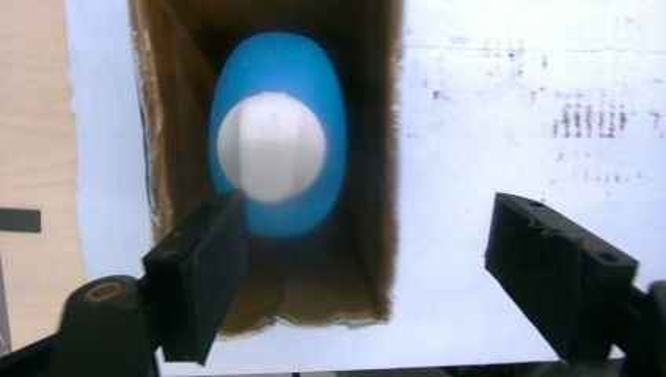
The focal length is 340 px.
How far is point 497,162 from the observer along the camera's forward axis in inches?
12.15

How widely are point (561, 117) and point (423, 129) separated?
130 mm

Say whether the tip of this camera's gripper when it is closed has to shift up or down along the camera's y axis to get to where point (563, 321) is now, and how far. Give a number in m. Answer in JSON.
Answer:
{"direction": "down", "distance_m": 0.021}

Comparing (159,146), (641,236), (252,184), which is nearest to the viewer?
(252,184)

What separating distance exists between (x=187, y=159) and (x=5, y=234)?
0.897 feet

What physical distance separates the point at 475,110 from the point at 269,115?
0.252 m

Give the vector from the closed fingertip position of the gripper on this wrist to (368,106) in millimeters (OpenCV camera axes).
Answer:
(8, -48, 55)

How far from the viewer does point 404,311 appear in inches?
12.62

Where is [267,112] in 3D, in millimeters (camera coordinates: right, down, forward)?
(-19, -23, 101)

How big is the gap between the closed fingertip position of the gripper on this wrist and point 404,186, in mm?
199

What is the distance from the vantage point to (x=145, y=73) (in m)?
0.126

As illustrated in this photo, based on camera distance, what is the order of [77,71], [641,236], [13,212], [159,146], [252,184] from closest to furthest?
1. [252,184]
2. [159,146]
3. [77,71]
4. [13,212]
5. [641,236]

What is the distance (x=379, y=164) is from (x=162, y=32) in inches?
4.10

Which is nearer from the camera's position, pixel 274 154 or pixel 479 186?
pixel 274 154

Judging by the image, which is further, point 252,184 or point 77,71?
point 77,71

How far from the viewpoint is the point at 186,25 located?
16.4 cm

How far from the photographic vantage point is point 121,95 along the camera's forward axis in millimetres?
285

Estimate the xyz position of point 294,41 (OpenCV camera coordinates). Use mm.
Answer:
(-16, -60, 138)

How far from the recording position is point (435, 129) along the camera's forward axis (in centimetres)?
30.0

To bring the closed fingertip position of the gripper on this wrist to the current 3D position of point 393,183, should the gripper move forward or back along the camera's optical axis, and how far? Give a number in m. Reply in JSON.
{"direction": "forward", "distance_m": 0.024}

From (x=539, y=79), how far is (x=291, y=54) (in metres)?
0.266

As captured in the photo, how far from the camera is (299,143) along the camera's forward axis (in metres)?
0.101

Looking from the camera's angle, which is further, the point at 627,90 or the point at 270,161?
the point at 627,90

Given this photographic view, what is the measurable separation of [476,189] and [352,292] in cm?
19.8

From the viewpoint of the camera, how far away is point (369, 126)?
0.166 meters

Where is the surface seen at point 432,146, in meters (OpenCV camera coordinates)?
(0.088, -0.037, 0.302)

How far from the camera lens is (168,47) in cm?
14.4
